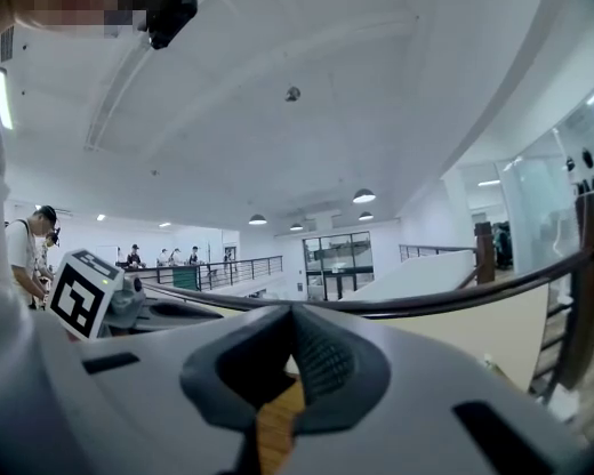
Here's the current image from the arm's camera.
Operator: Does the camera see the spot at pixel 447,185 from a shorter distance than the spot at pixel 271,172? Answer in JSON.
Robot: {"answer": true}
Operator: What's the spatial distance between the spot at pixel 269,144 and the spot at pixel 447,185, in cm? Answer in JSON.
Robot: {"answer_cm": 337}
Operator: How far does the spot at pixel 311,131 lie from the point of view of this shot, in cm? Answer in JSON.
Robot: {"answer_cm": 286}
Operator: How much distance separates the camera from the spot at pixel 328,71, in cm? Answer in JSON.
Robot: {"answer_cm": 170}
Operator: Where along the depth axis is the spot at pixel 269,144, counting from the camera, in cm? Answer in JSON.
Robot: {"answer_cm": 310}
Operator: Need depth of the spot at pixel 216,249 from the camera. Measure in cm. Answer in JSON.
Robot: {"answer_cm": 565}
